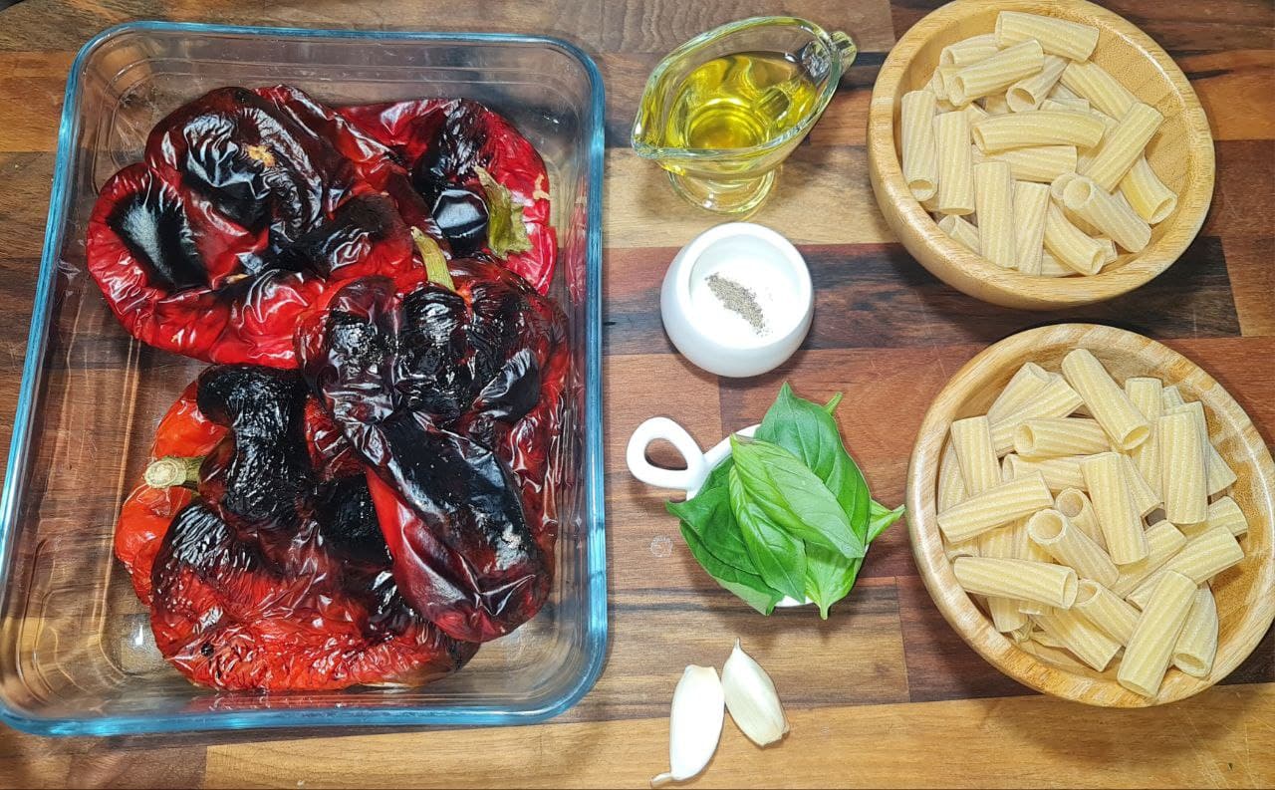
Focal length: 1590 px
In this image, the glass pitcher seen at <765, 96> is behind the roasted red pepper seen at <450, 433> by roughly 8.3 centimetres.
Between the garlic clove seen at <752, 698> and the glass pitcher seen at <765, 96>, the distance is 23.3 centimetres.
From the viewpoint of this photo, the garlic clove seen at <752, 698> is 58.6 centimetres away.
